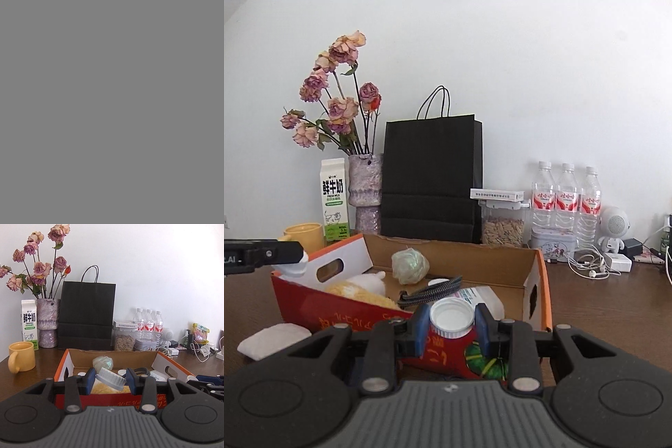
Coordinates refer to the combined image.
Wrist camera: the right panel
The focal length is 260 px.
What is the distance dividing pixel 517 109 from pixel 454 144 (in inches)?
8.62

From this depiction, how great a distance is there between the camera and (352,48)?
439 millimetres

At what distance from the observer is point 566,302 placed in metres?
0.363

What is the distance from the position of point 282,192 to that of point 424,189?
764 mm

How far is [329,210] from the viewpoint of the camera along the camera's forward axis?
0.671 m

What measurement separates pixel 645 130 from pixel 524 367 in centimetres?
77.5

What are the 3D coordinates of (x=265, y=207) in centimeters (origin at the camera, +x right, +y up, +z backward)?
(-89.5, 10.4, -103.3)

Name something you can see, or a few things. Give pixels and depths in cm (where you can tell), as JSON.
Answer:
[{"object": "yellow plush toy", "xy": [361, 293], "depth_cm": 27.1}, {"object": "open red-and-orange cardboard box", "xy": [341, 306], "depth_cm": 23.4}, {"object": "white cloth", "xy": [274, 339], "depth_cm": 21.9}, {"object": "pale green ball", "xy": [410, 264], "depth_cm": 40.1}, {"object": "black braided cable", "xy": [430, 293]}]

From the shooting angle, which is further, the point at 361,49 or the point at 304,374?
the point at 361,49

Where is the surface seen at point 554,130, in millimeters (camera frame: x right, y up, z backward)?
(284, 258, -619)

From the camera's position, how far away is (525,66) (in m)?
0.603

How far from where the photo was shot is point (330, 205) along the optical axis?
0.671 metres

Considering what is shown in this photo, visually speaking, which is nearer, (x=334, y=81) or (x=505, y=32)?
(x=505, y=32)

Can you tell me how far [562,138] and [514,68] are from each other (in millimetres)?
242

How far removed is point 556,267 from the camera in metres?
0.515

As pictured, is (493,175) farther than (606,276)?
Yes

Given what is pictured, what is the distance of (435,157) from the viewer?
62.2 cm

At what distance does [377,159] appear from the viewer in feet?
2.217
